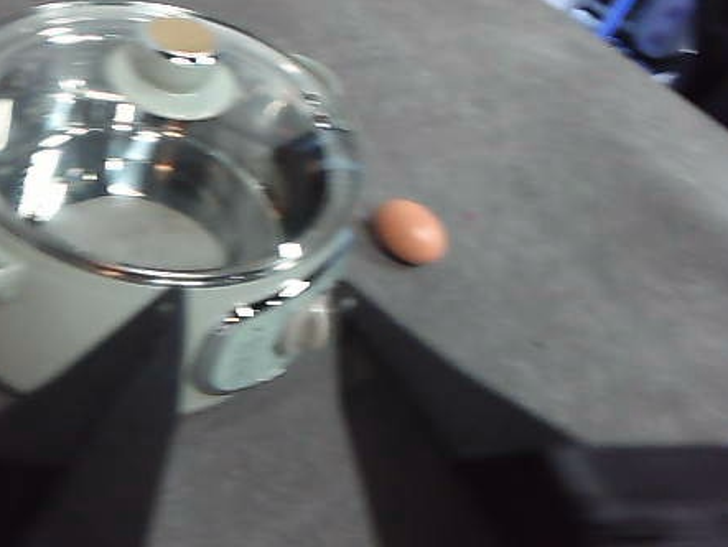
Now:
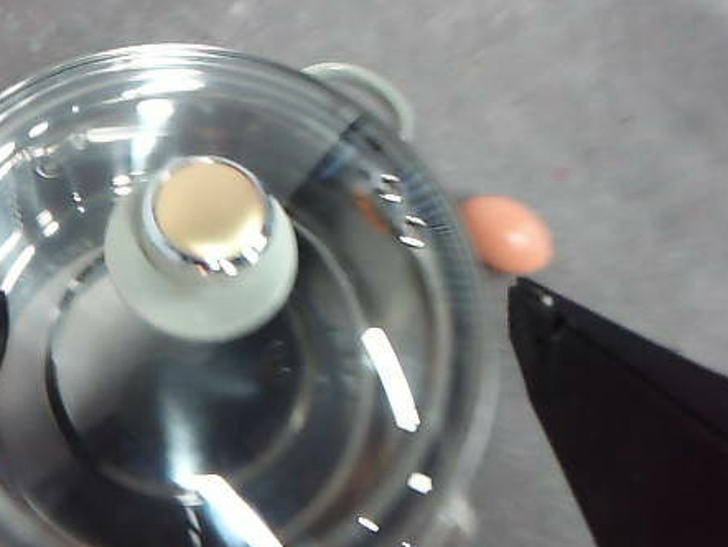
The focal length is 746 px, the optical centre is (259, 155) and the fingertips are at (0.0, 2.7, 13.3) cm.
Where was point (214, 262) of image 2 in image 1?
[178, 56]
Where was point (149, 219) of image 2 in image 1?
[142, 35]
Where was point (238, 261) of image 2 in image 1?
[192, 60]
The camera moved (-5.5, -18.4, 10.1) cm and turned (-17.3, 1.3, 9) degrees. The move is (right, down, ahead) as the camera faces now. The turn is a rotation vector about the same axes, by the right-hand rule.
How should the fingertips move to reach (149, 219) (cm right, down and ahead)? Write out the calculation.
In image 1: (142, 35)
Lens distortion: small
Without the rotation = (142, 35) rotated by (17.3, -1.3, -9) degrees = (74, -192)
Parallax in y = -192 - 219 = -411 px
Pixels from centre = -192 - 155 = -347 px
Depth = (focal length × move down - pixels from centre × move ahead) / parallax = (746 × (-18.4) - (-347) × 10.1) / (-411) = (-13726.4 - (-3504.7)) / (-411) = -10221.7 / (-411) = 24.9 cm
Right of the camera = (x - centre x) × depth / focal length = (149 - 259) × 24.9 / 746 = -3.7 cm
Down from the camera = (y - centre y) × depth / focal length = (219 - 155) × 24.9 / 746 = 2.1 cm
From the fingertips = (right, down, depth) - fingertips = (-3.7, 2.1, 24.9) - (0.0, 2.7, 13.3) = (-3.7, -0.6, 11.6) cm
Would the fingertips close on that exact spot? no
